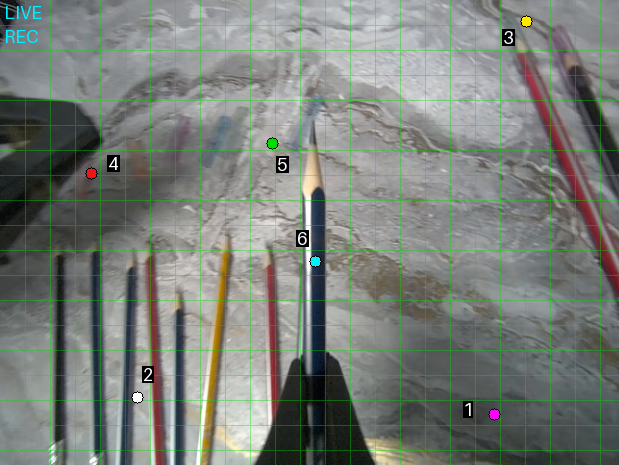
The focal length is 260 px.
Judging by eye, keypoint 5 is 0.229 metres from the camera.
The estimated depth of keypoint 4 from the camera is 0.304 metres.
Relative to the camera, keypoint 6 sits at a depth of 0.079 metres.
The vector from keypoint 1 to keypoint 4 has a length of 0.410 metres.
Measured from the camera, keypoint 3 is 0.181 metres away.
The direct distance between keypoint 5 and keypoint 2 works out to 0.212 metres.
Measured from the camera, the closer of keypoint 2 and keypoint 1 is keypoint 1.
